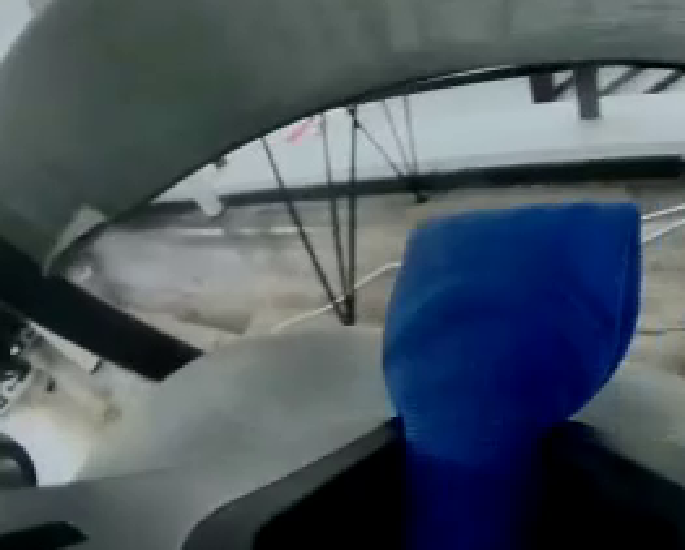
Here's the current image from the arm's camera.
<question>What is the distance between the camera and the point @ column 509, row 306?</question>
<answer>0.09 meters</answer>
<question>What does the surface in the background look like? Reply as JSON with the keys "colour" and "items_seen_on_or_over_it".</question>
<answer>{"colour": "brownish beige", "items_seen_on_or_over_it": ["pale cable", "thin dark rods or cords"]}</answer>
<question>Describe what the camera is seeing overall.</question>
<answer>A blue, rounded piece stands up between dark parts at the bottom of a blurry view. Behind it are thin dark rods or cords, a pale cable and a brownish surface, and a large grey curved shape arches over the top.</answer>
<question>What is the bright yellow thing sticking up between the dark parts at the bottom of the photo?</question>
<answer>It's blue, not yellow.</answer>
